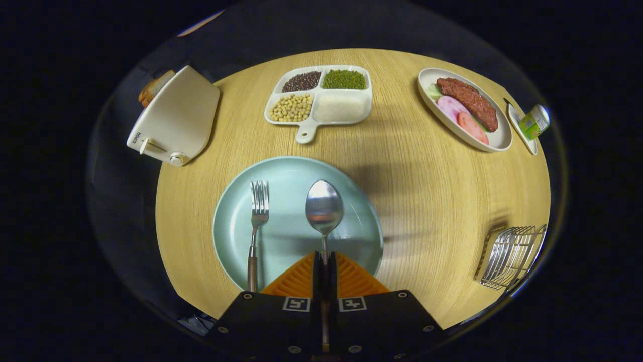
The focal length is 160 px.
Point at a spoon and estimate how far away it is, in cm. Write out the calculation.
Position in the image: (324, 206)
Endpoints: (312, 226), (343, 214)
Span in pixels = sqrt((343 - 312)**2 + (226 - 214)**2) = 33 px
Physical span ~ 3.5 cm
Distance from the camera = focal length * physical span / span in pixels = 160 * 3.5 / 33 = 17.0 cm
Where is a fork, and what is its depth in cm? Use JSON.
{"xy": [257, 185], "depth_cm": 19.5}
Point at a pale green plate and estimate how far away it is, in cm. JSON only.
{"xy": [289, 239], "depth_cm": 18.5}
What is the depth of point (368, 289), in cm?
7.9
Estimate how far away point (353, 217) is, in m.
0.172
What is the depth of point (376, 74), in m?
0.222
